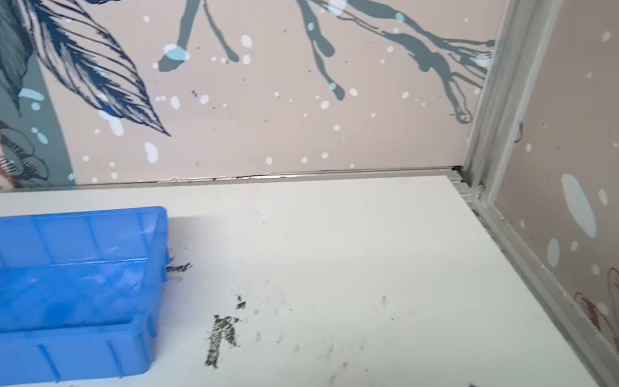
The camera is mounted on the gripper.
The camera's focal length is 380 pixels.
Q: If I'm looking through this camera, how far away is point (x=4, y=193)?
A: Depth: 45.5 cm.
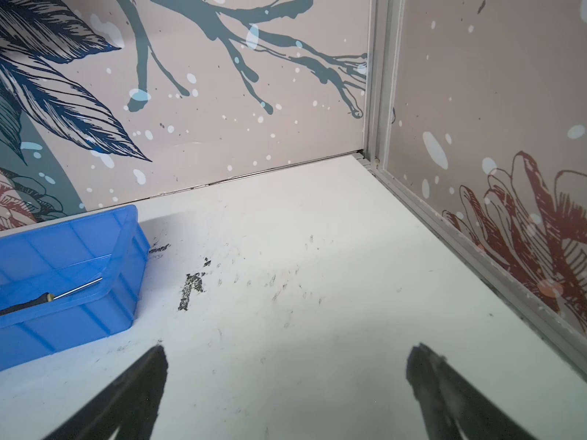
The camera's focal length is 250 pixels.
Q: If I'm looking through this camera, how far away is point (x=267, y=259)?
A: Depth: 29.1 cm.
